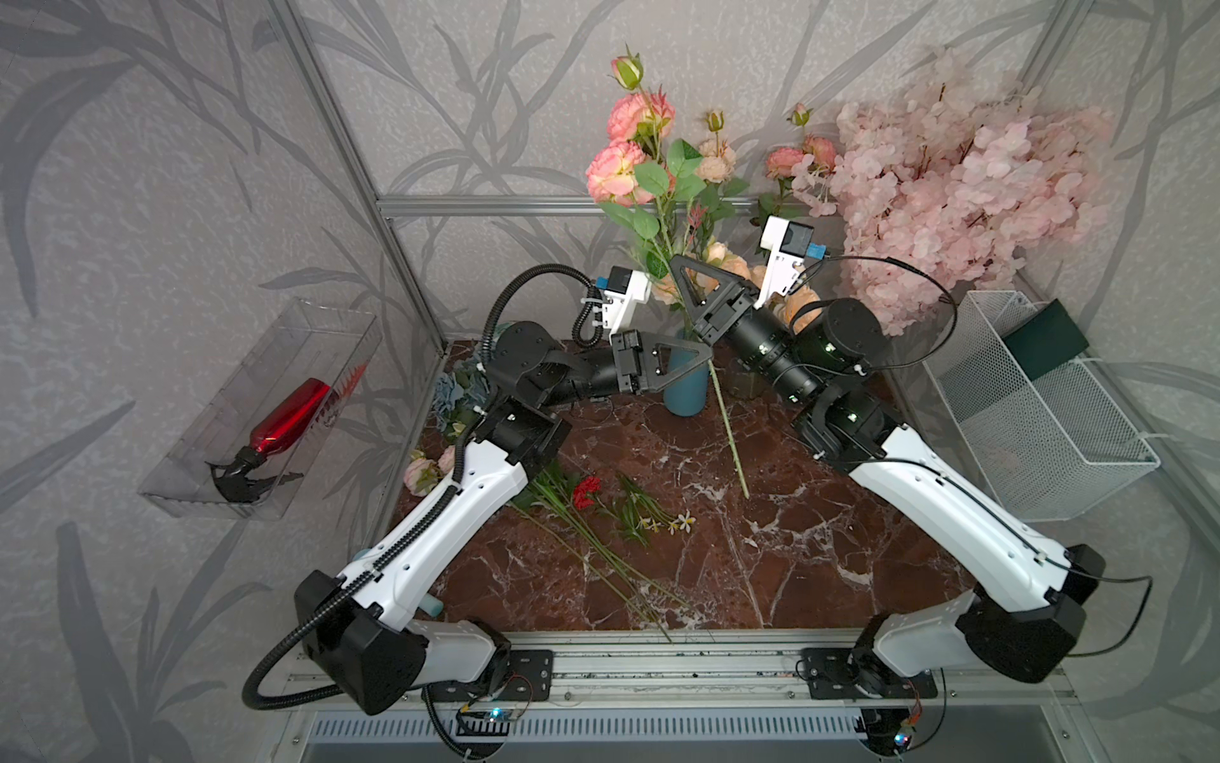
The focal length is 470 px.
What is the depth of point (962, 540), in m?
0.427
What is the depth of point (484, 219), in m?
1.008
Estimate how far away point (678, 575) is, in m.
0.855
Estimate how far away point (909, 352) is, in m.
1.184
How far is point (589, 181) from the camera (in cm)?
49.5
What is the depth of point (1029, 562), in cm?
40.6
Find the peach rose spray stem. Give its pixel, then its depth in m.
(716, 161), 0.807 m
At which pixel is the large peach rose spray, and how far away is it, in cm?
(717, 254), 56.2 cm
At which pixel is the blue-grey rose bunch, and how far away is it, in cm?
(466, 386), 103.9 cm
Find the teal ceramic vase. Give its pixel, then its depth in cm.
(686, 395), 99.1 cm
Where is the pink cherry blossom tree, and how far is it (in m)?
(935, 185), 0.741 m
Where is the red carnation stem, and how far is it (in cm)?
(586, 489), 91.2 cm
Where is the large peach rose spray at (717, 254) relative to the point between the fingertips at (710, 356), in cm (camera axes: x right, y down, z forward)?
1.4, -12.5, 4.1
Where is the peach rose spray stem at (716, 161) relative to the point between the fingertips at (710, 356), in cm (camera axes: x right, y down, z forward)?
5.2, -35.2, 28.6
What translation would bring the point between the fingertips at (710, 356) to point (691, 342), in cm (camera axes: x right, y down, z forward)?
-2.2, -1.5, -1.0
